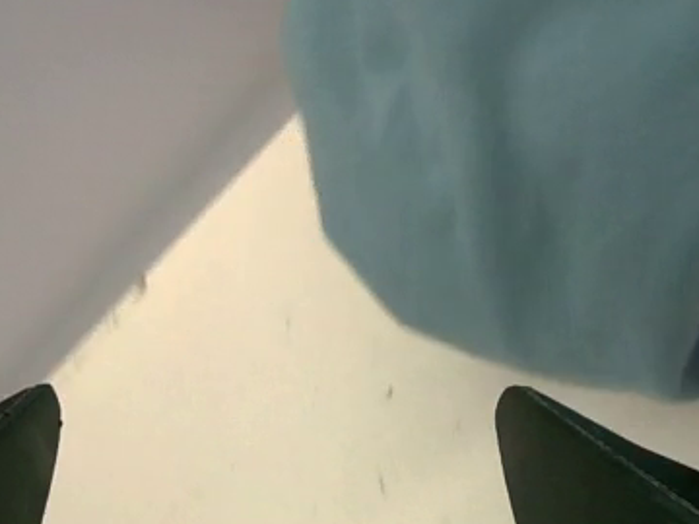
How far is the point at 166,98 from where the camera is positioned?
0.440 m

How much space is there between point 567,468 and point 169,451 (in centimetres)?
38.1

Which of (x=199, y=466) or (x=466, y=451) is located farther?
(x=199, y=466)

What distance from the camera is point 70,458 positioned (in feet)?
1.759

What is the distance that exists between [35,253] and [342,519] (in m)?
0.290

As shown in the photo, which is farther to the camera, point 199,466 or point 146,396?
point 146,396

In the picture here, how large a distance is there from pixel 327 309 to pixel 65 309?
0.865 feet

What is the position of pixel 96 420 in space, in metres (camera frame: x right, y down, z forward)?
(-0.181, 0.113, 0.526)

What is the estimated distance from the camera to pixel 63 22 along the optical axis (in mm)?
381

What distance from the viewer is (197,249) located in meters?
0.495

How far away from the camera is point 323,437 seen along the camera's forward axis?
377 mm

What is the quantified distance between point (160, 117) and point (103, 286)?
162 millimetres

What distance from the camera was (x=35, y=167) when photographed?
449 millimetres

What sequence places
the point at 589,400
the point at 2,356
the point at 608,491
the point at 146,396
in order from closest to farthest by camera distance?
the point at 608,491 → the point at 589,400 → the point at 146,396 → the point at 2,356

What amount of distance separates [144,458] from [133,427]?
0.027 metres

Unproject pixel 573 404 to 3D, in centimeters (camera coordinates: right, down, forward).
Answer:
(8.5, 5.5, 29.7)

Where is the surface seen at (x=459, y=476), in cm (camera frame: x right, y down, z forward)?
(4.6, 9.0, 32.0)

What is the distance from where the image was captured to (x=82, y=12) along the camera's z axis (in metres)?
0.381

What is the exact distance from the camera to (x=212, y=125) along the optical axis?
1.534 ft

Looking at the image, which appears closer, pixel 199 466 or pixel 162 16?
pixel 162 16

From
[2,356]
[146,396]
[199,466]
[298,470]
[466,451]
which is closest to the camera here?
[466,451]

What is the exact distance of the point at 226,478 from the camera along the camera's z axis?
416mm

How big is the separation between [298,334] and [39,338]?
0.928 feet
